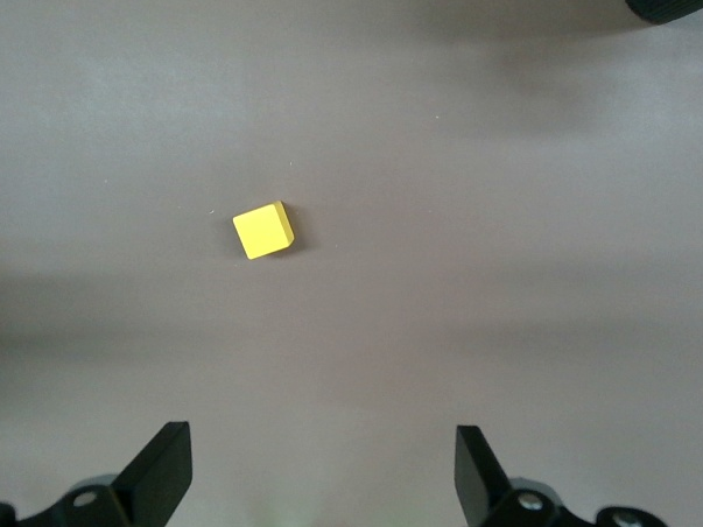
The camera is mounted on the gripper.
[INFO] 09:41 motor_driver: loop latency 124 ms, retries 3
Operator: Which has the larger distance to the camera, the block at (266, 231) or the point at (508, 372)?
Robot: The point at (508, 372)
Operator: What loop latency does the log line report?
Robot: 124 ms
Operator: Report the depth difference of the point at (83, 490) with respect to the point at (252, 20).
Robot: -37.9 cm
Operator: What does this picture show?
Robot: A small yellow block sits on a plain grey surface, with two black gripper fingers at the bottom edge and part of a dark object in the top right corner.
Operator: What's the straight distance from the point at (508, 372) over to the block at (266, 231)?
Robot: 35.3 cm
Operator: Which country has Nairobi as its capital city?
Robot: Nairobi is the capital of Kenya.
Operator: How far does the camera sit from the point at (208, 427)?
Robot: 61.3 cm
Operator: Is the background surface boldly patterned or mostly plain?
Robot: It is mostly plain, with a soft sheen and a few tiny specks.
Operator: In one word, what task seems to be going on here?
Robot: Grasping
